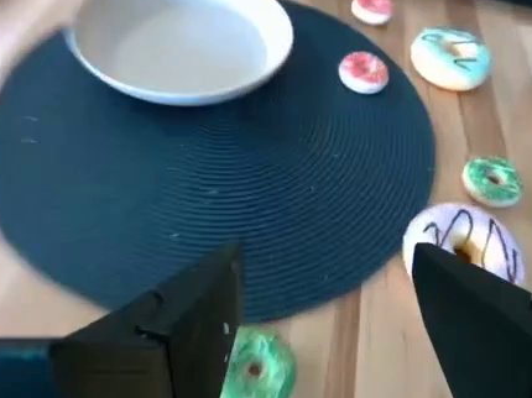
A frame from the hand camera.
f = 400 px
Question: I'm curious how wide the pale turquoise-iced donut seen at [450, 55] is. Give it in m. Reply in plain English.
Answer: I'd say 0.082 metres.

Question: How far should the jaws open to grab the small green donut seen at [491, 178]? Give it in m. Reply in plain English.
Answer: I'd estimate 0.048 metres.

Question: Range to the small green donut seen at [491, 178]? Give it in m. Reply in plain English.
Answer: About 0.337 metres.

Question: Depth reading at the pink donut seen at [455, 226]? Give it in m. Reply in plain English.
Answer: 0.285 metres.

